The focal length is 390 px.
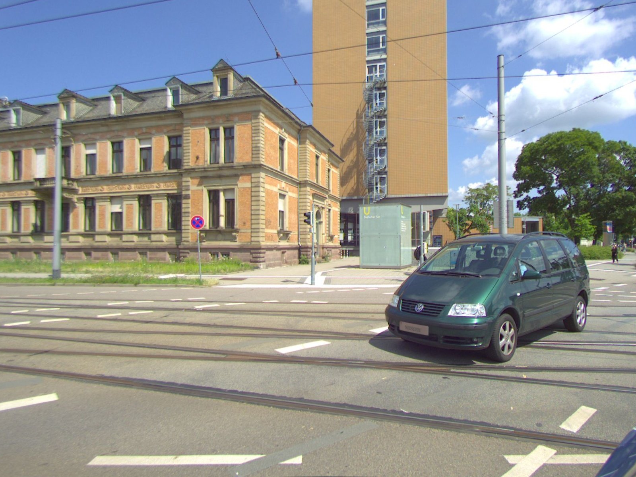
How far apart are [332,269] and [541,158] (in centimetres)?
6282

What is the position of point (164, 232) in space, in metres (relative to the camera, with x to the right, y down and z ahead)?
(-11.10, -0.44, 28.84)

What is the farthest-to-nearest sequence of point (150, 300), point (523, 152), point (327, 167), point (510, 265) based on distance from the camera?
point (523, 152), point (327, 167), point (150, 300), point (510, 265)

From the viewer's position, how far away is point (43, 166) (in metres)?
33.0

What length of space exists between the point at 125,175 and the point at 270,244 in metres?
12.5

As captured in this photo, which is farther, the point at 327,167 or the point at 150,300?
the point at 327,167

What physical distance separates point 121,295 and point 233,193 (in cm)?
1467

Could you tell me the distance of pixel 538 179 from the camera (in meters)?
64.8

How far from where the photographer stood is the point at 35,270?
24446mm

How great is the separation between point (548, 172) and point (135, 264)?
6503cm

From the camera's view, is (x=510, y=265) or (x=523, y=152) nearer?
(x=510, y=265)

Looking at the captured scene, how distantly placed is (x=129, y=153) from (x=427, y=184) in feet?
111

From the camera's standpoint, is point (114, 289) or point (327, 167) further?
point (327, 167)

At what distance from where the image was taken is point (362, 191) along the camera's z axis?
51.8 metres

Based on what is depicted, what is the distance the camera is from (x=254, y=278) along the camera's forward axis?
1968cm

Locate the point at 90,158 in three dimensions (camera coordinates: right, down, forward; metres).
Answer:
(-18.25, -6.17, 32.04)

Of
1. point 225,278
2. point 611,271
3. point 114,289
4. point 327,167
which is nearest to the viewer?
point 114,289

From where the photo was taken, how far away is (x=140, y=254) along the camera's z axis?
1169 inches

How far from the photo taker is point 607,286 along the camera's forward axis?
16.1 metres

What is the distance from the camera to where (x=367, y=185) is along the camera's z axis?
50054mm

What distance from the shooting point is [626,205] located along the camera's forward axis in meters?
58.0

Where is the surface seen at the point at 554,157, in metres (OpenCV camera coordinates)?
(43.66, -14.40, 71.63)

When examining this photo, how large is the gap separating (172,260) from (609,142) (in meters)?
71.3
